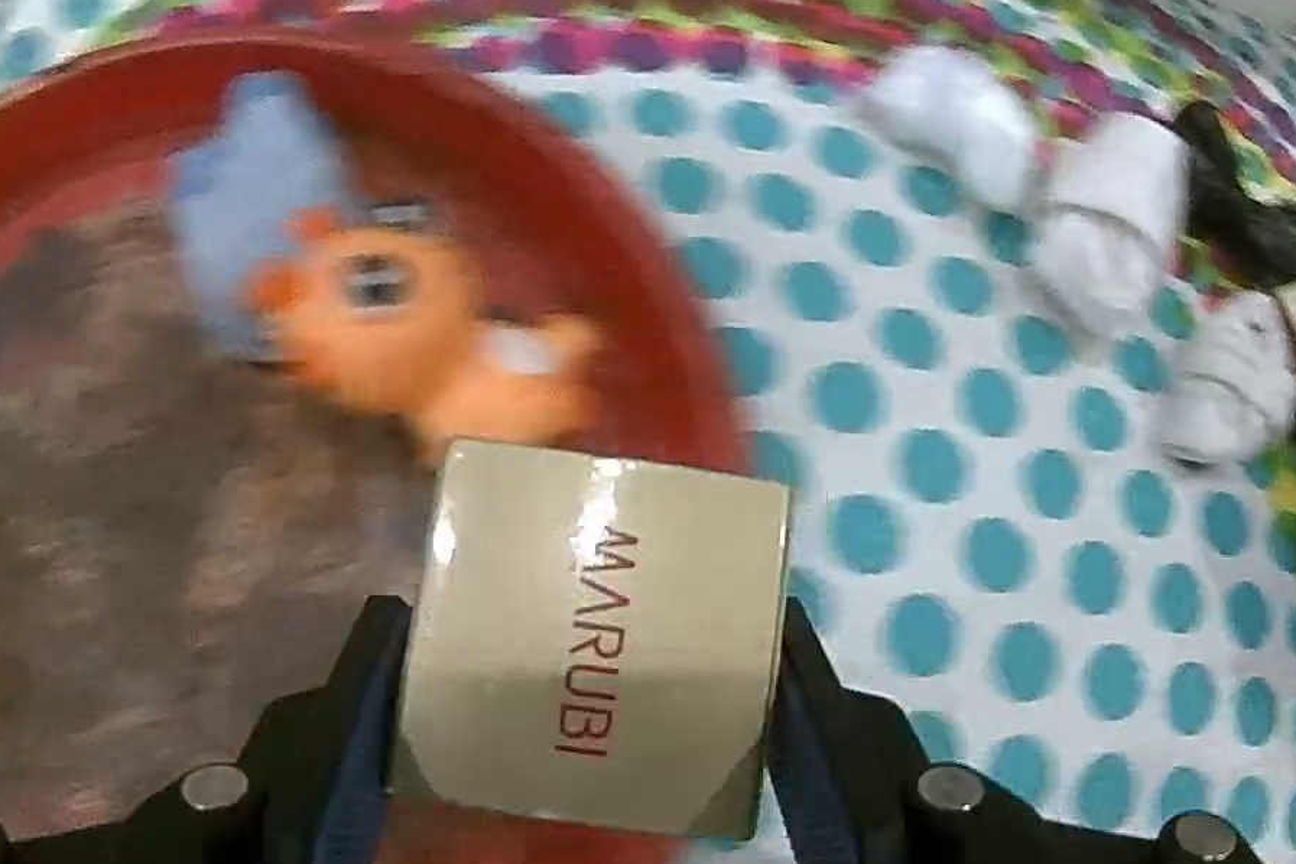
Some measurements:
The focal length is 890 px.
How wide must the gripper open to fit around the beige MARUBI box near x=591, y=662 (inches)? 1.6 inches
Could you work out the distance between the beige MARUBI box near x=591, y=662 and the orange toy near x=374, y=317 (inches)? 4.6 inches
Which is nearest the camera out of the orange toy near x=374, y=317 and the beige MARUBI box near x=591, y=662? the beige MARUBI box
